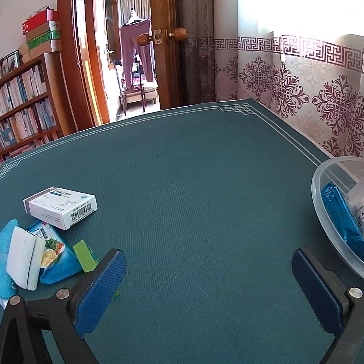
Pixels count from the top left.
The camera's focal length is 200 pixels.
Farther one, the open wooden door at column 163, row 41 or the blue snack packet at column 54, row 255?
The open wooden door
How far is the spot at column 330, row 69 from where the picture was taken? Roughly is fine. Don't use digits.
Twenty-nine centimetres
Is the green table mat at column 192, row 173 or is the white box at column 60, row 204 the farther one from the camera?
The green table mat
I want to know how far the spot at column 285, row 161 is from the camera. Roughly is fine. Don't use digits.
Twenty-nine centimetres
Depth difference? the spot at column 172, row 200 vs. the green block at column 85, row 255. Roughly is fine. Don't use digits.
Eight centimetres
